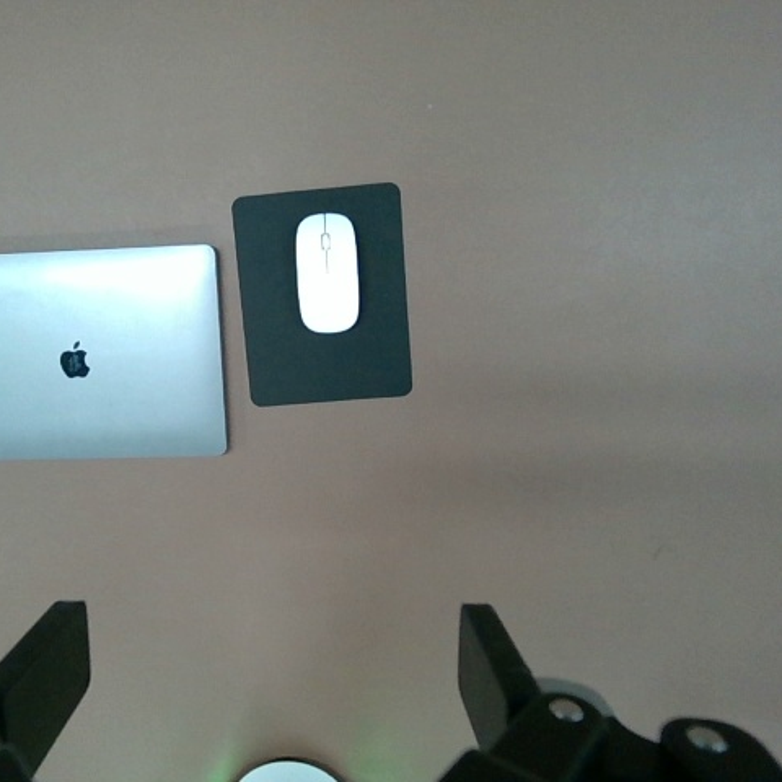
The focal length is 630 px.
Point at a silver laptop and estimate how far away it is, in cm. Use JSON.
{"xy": [74, 354], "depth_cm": 64.0}
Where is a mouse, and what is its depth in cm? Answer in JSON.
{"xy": [328, 253], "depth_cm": 60.4}
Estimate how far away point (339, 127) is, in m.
0.602
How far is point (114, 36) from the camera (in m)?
0.598
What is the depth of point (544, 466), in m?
0.646
